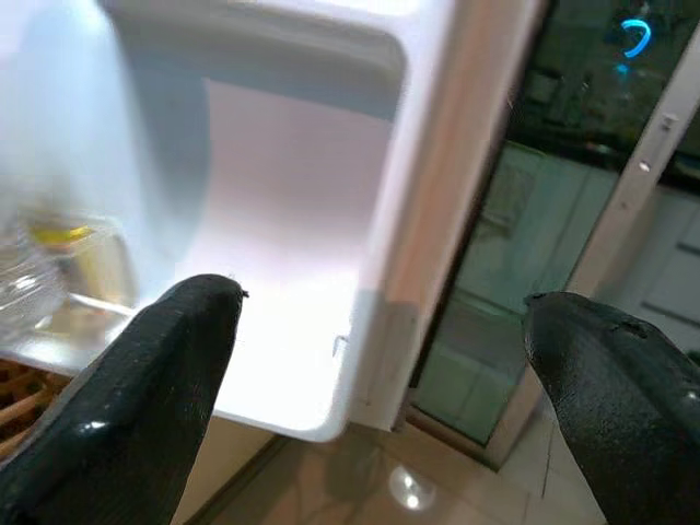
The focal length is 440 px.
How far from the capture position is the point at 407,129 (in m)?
0.20

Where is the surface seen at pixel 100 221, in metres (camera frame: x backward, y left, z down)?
(-0.305, 0.173, -0.025)

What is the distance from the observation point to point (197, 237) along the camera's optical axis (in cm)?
30.4

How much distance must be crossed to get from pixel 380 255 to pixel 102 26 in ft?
0.68

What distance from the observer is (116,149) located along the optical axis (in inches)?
11.25

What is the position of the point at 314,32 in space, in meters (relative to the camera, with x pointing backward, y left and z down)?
(-0.210, 0.017, -0.107)

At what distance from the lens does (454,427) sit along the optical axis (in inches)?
43.02

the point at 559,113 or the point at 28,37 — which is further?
the point at 559,113

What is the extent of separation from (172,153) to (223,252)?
72mm

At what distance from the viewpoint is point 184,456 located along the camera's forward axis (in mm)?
74

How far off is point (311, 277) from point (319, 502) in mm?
764

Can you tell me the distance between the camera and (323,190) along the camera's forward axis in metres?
0.27

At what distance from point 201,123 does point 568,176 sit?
80.1cm

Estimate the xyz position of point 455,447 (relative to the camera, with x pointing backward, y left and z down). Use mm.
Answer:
(-1051, -251, 453)

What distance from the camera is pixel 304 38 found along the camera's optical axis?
8.70 inches

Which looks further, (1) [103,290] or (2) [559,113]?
(2) [559,113]

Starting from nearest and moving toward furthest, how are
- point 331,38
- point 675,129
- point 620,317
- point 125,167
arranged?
point 620,317 → point 331,38 → point 125,167 → point 675,129

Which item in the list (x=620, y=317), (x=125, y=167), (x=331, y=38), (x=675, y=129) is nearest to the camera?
(x=620, y=317)

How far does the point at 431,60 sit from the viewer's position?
19.4 cm

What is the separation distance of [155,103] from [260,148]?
71mm

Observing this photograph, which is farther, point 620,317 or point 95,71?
point 95,71

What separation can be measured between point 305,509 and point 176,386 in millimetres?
938

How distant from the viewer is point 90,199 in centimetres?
30.1
